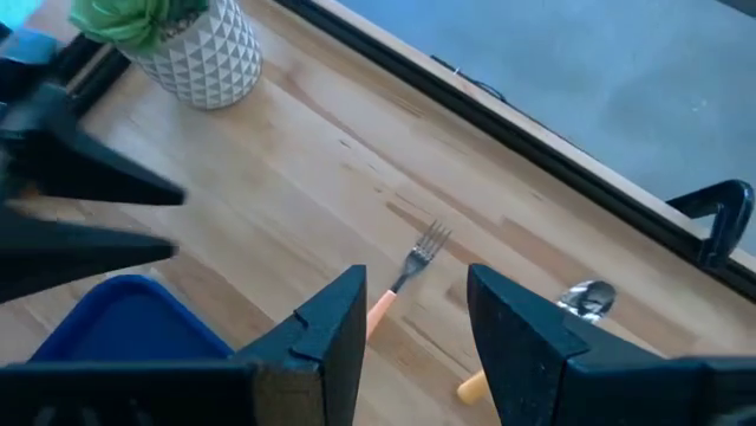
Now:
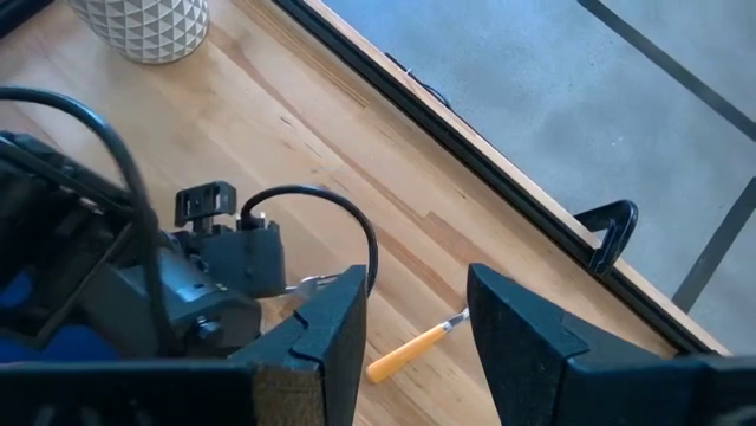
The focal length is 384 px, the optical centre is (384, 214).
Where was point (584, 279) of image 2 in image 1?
[690, 274]
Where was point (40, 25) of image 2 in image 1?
[121, 90]
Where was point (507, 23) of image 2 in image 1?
out of view
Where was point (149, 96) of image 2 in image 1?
[216, 139]
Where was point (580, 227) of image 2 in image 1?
[678, 216]
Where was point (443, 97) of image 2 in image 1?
[496, 91]
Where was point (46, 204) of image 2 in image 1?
moved
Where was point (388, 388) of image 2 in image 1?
[481, 409]
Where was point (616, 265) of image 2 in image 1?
[732, 256]
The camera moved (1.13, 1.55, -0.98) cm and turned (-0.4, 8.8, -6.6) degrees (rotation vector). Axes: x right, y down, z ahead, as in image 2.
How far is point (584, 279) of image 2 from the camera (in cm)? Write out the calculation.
In image 1: (690, 274)
Lens distortion: small
Corrected for the turn = (690, 274) rotated by (0.4, -8.8, 6.6) degrees = (596, 294)
Parallax in y = 294 - 279 = 15 px
Pixels from centre = 294 - 214 = 80 px
Depth = (focal length · move down - pixels from centre · move ahead) / parallax = (384 · 1.55 - 80 · (-0.98)) / 15 = (595.2 - (-78.4)) / 15 = 673.6 / 15 = 44.9 cm
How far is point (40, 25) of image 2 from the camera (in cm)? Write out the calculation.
In image 1: (121, 90)
Lens distortion: small
Corrected for the turn = (121, 90) rotated by (0.4, -8.8, 6.6) degrees = (42, 34)
Parallax in y = 34 - 25 = 9 px, too small to triangulate
Estimated depth ≈ 46.6 cm
